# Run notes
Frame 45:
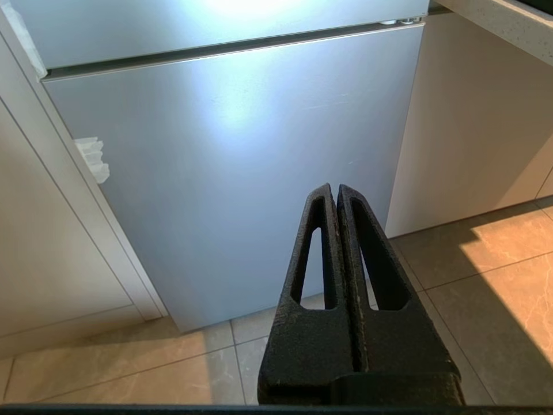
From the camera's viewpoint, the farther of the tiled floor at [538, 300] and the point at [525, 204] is the point at [525, 204].
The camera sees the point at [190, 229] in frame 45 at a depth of 82.4 centimeters.
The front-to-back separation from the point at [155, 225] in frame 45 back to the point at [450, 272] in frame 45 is 37.6 centimeters.
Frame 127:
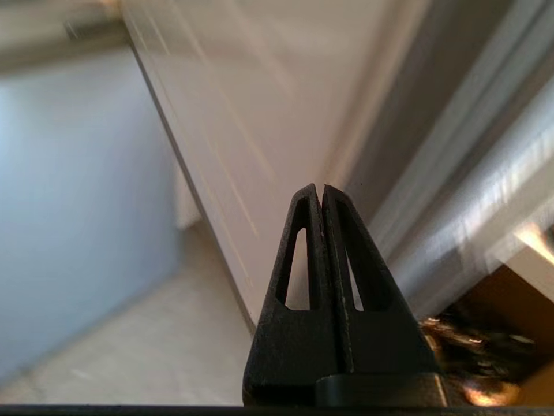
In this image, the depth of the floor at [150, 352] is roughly 106.5 centimeters.
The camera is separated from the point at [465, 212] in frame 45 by 117.7 centimeters.
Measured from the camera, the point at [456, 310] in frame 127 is 116.0 centimeters away.
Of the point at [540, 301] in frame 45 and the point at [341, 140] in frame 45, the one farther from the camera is the point at [540, 301] in frame 45.
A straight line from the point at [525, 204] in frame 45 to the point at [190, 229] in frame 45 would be 122.1 centimeters long.
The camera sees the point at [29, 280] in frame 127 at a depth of 75.1 centimeters.
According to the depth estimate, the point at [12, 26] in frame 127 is 51.2 centimeters from the camera.
